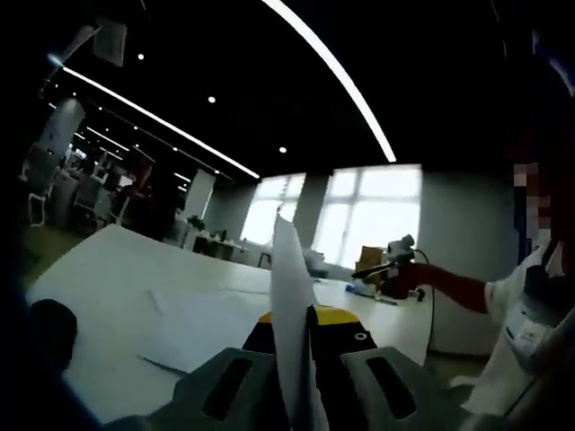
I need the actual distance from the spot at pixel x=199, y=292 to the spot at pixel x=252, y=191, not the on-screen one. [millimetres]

It comes to 5125 millimetres.

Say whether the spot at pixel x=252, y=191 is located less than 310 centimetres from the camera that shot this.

no

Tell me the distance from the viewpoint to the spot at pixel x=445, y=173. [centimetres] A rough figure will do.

Roughly 224 centimetres from the viewpoint.

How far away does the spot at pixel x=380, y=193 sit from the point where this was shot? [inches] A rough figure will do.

Roughly 114 inches from the viewpoint.

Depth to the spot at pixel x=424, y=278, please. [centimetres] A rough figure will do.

I'd estimate 43 centimetres.

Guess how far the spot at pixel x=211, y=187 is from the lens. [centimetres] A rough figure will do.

Around 569 centimetres.

